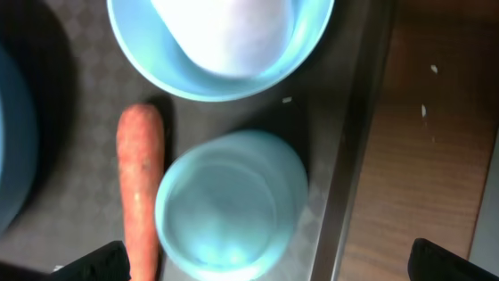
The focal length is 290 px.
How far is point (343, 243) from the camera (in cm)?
19.1
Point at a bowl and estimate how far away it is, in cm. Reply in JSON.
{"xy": [232, 197], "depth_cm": 11.1}
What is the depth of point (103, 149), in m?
0.206
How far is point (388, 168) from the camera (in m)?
0.187
